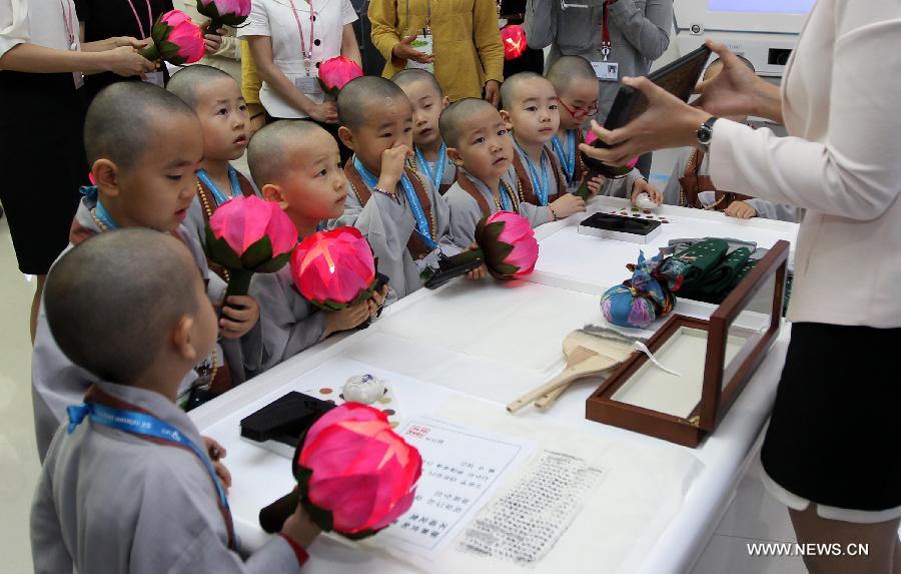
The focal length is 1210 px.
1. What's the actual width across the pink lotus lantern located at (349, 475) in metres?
about 0.14 meters
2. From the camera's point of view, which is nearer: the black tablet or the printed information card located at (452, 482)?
the printed information card
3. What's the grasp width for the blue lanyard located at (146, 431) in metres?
about 0.02 meters
